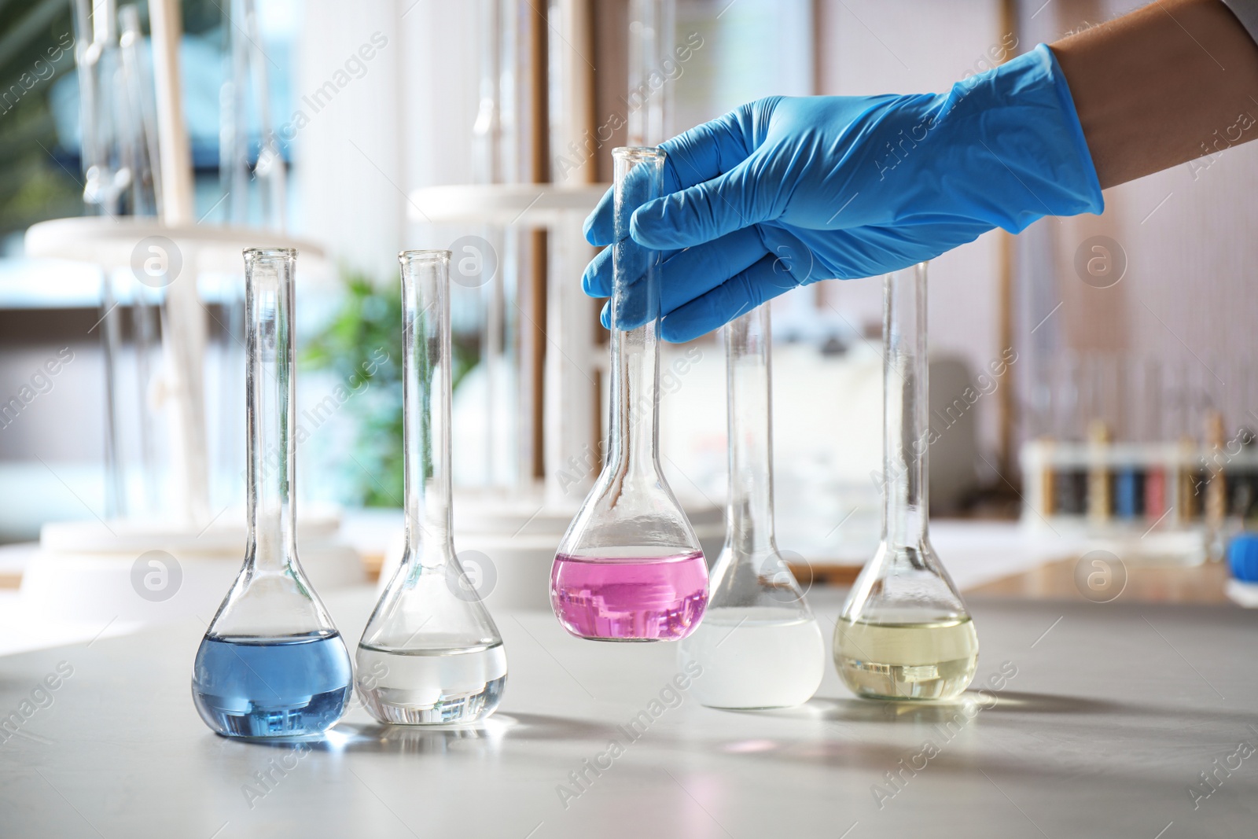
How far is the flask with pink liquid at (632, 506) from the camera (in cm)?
60.6
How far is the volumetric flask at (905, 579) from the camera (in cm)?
68.4
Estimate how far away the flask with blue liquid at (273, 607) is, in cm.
59.4
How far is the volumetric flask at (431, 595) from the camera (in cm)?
61.1
